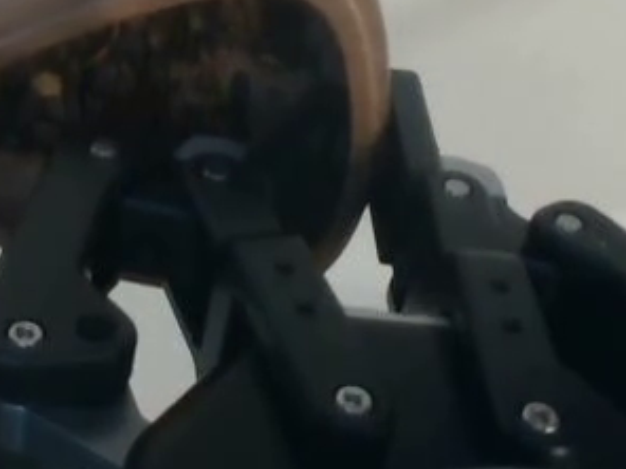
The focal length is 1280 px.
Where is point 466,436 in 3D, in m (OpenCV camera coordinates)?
(0.016, 0.022, 0.140)

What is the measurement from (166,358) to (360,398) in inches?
15.25

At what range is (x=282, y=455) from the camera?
0.136 metres

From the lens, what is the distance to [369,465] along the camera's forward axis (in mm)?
133

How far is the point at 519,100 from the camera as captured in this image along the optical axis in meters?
0.510

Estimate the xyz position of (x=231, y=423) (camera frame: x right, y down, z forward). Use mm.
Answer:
(-9, 21, 139)

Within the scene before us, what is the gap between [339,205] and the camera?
21.0 cm

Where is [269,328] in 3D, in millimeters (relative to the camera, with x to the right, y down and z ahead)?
(-5, 11, 145)

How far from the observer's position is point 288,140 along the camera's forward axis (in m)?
0.208

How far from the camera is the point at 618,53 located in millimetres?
518

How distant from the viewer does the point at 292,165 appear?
21.0cm

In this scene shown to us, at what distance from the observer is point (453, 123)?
1.647 feet

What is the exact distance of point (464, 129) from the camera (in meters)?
0.506
